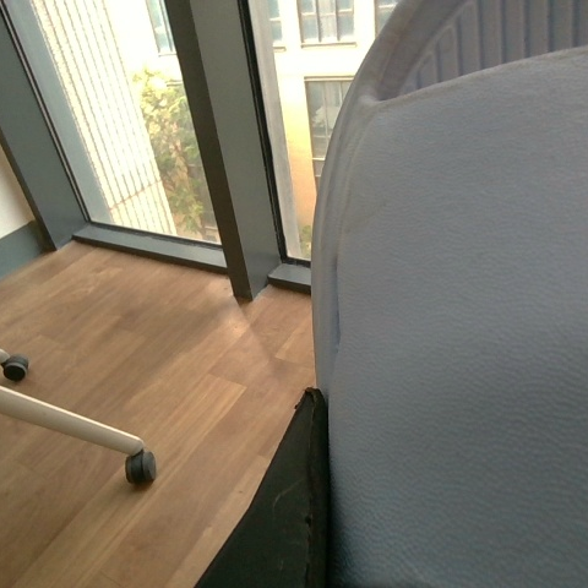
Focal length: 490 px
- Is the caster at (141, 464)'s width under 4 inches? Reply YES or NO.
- YES
